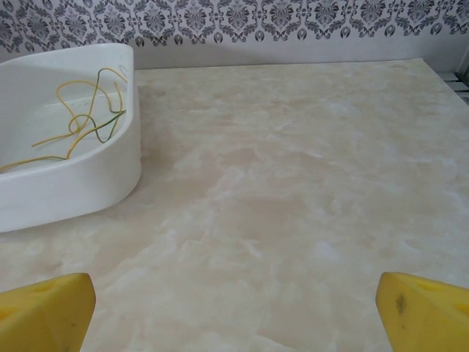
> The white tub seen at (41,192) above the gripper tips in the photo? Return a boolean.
True
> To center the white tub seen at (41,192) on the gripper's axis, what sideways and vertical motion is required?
Left by 135 mm, down by 22 mm
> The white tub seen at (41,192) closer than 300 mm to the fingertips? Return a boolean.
True
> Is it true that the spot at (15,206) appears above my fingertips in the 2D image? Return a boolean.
True
